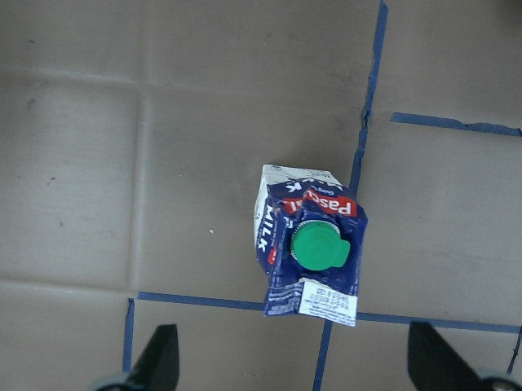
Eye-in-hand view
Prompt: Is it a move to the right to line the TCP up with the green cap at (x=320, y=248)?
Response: yep

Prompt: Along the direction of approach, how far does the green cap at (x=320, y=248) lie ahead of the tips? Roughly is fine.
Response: 8 centimeters

